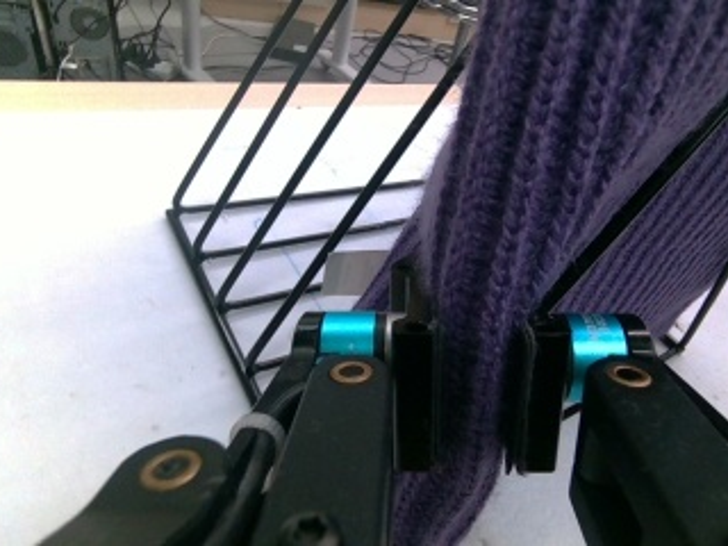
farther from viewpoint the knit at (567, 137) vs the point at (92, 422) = the point at (92, 422)
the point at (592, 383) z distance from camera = 65 millimetres
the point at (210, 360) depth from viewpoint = 182 millimetres
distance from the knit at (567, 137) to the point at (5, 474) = 166 millimetres
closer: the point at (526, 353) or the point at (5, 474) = the point at (526, 353)
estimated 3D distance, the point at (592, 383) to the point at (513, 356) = 19 millimetres
